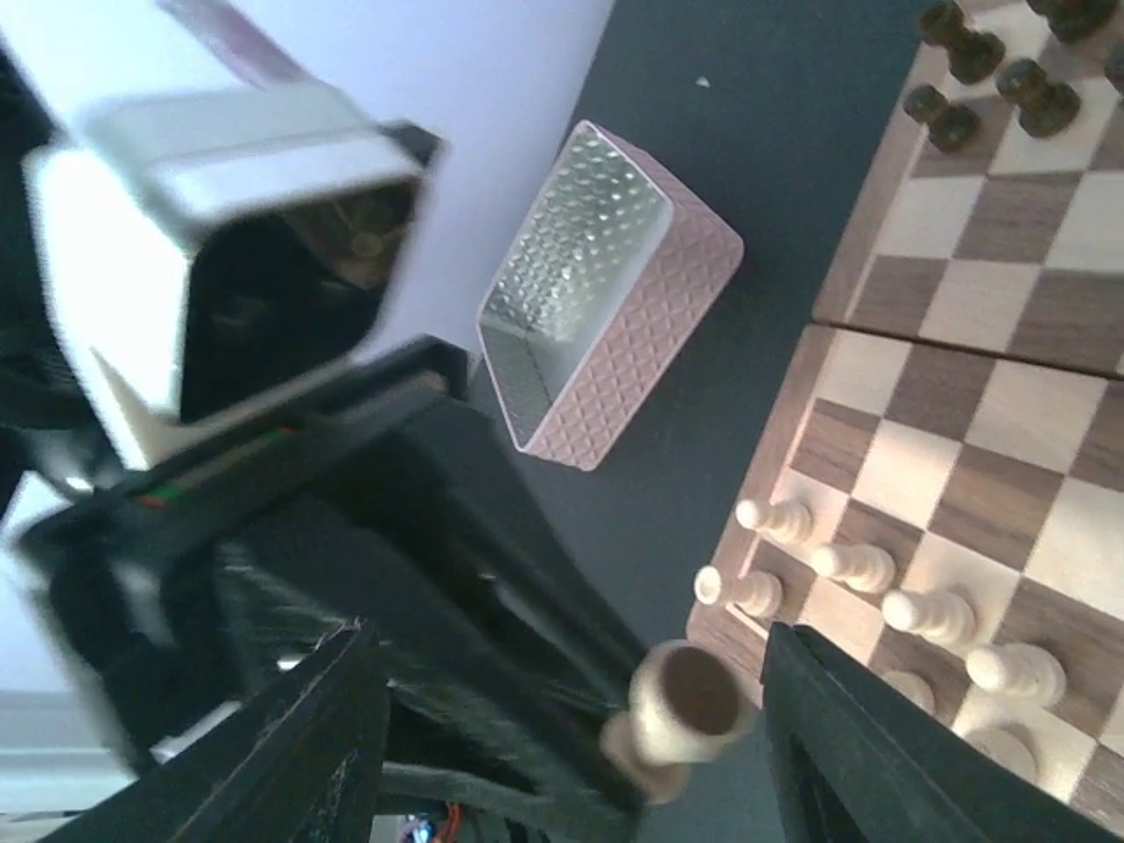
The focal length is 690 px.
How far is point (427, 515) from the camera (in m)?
0.135
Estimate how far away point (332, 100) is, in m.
0.103
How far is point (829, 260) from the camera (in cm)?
31.1
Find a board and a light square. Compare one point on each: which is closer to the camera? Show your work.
Board: pixel (986, 246), depth: about 22.2 cm
Light square: pixel (1037, 411), depth: about 19.6 cm
Depths: 19.6 < 22.2
Closer: light square
